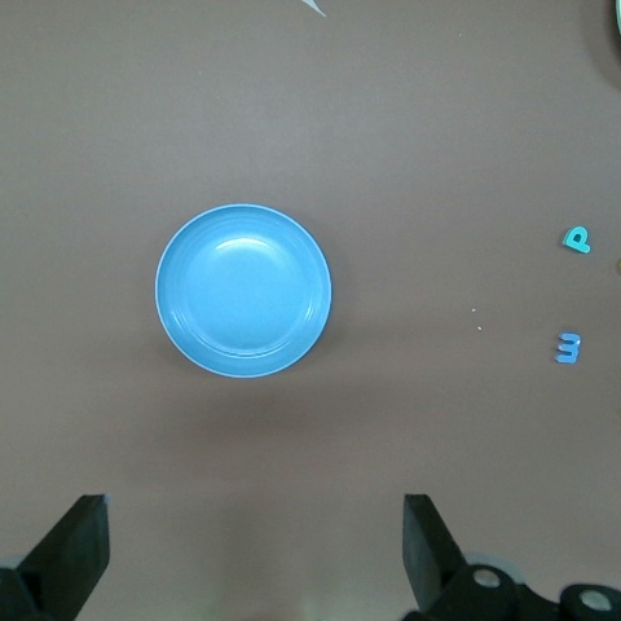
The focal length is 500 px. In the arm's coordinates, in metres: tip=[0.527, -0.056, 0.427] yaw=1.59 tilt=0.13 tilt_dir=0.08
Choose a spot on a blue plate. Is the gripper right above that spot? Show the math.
Blue plate: pixel (242, 281)
Where the gripper would land: (276, 289)
Offset right in the picture ≈ -0.039 m
Offset up in the picture ≈ 0.010 m
Picture right, in the arm's axes = (cos(yaw), sin(yaw)) = (cos(1.59), sin(1.59)) = (-0.019, 1.000)
Picture up, in the arm's axes = (-sin(yaw), cos(yaw)) = (-1.000, -0.019)
Move = offset right * picture right + offset up * picture up = -0.039 * (-0.019, 1.000) + 0.010 * (-1.000, -0.019) = (-0.009, -0.039) m
New position = tip + move = (0.527, -0.056) + (-0.009, -0.039) = (0.518, -0.095) m
Length of the move = sqrt((-0.009)^2 + (-0.039)^2) = 0.040 m
Lined up (within 0.02 m)? 0.040 >= 0.02, so no
